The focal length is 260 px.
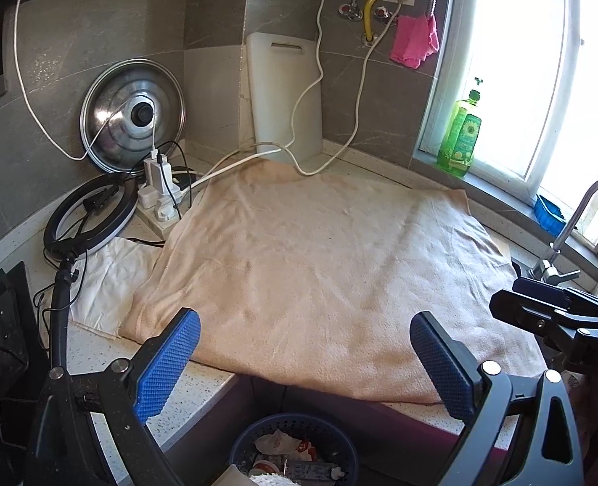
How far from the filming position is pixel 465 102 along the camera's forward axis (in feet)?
1.62

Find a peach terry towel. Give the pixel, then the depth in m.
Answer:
(323, 268), 0.396 m

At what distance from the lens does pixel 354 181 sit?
2.004 feet

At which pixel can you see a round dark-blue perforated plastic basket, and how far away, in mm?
(293,426), 483 mm

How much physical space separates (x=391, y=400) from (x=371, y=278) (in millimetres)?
188

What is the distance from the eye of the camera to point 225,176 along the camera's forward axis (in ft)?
1.84

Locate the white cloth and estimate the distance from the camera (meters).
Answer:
(112,276), 0.340 meters

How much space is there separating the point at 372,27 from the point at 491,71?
37.0 cm

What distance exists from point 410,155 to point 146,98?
703mm

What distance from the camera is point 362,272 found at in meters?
0.40

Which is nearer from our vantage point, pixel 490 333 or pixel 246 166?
pixel 490 333

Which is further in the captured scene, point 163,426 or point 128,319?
point 128,319

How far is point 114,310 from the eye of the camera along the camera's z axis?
29.7 cm

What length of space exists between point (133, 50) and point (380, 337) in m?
0.78

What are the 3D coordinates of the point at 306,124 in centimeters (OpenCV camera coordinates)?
(2.1, -32.8, 66.9)

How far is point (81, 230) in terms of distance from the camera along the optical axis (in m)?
0.37

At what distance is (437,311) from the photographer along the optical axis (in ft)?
1.07

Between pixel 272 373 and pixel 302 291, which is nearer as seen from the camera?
pixel 272 373

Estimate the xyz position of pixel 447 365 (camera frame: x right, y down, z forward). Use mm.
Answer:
(54, 45, 75)

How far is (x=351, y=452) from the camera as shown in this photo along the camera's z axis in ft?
1.26

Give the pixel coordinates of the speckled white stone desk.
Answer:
(91, 352)
